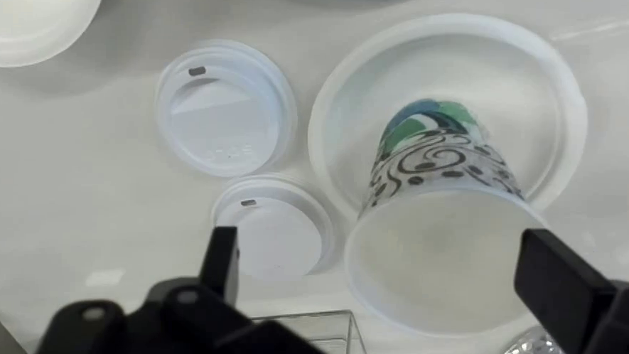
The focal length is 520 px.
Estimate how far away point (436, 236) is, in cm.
21.4
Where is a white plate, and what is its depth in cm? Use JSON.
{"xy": [468, 59], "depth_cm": 27.5}
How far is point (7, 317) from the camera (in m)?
0.493
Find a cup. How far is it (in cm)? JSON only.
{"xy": [446, 213], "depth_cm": 20.4}
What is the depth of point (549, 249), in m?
0.142
